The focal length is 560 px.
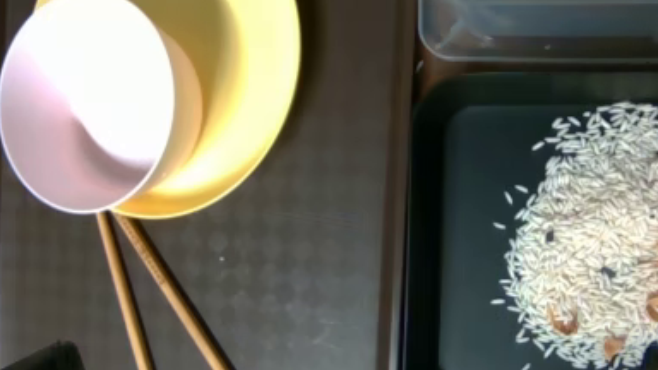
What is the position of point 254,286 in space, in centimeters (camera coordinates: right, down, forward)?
(-4.3, 5.9, 32.4)

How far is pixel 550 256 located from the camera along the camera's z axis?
0.266m

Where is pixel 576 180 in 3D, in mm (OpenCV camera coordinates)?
(120, -2, 263)

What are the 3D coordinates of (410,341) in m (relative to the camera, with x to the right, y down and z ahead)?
(0.039, 0.076, 0.266)

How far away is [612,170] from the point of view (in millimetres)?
257

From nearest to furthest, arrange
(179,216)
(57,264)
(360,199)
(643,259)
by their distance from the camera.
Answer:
(643,259)
(360,199)
(179,216)
(57,264)

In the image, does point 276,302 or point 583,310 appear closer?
point 583,310

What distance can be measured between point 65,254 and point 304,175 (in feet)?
0.578

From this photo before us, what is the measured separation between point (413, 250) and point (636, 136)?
4.64 inches

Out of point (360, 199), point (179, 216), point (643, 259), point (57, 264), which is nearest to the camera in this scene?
point (643, 259)

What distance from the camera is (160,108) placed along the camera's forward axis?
0.339 meters

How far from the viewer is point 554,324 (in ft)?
0.868

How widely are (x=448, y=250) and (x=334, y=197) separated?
67 millimetres

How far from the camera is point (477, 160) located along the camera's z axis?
0.281 meters

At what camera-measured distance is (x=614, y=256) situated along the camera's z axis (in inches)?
10.10

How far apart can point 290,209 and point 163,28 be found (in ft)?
0.447

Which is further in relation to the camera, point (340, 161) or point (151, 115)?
point (151, 115)

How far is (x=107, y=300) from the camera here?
36.0 cm

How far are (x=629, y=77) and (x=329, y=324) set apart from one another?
7.66 inches

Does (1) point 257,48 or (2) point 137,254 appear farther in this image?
(2) point 137,254

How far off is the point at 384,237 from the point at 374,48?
10.1 cm

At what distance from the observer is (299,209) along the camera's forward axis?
1.030 ft

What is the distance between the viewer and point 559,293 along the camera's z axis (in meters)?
0.264
